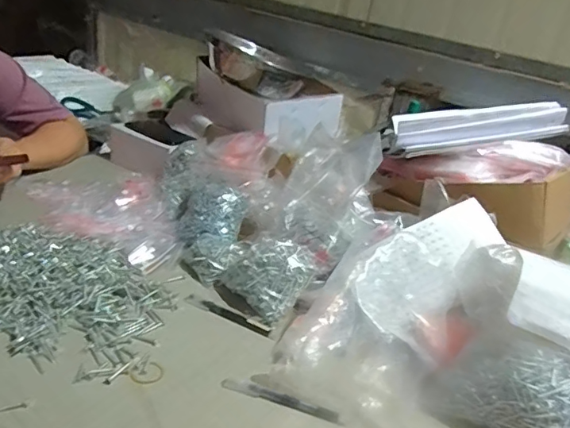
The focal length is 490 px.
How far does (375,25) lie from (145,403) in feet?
2.797

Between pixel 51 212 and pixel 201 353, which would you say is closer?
pixel 201 353

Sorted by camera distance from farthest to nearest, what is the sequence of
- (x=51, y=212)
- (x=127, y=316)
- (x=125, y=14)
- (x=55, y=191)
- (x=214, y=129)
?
(x=125, y=14) → (x=214, y=129) → (x=55, y=191) → (x=51, y=212) → (x=127, y=316)

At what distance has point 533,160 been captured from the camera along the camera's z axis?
0.734 m

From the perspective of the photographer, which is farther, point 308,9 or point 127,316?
point 308,9

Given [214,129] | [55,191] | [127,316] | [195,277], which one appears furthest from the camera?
[214,129]

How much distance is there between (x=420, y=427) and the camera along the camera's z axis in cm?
50.4

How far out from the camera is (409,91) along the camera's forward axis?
3.399 ft

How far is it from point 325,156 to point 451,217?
0.208m

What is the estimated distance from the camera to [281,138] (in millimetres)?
911

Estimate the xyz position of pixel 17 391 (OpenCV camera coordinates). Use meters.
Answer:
(-0.259, 0.173, 0.478)

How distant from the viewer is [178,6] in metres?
1.371

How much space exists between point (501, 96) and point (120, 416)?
832 mm

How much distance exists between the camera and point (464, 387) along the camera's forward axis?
19.94 inches

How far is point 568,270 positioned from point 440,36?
1.982ft

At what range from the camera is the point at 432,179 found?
75.5cm

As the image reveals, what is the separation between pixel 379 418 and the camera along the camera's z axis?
50.7 cm

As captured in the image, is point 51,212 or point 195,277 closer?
point 195,277

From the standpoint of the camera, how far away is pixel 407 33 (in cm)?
100.3

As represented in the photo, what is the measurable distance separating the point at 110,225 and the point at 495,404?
598 millimetres

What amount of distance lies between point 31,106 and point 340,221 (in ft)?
2.064

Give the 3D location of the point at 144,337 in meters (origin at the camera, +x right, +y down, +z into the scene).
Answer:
(-0.165, 0.147, 0.579)

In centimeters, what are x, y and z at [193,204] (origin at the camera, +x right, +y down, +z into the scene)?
(-14.5, -1.3, 79.9)
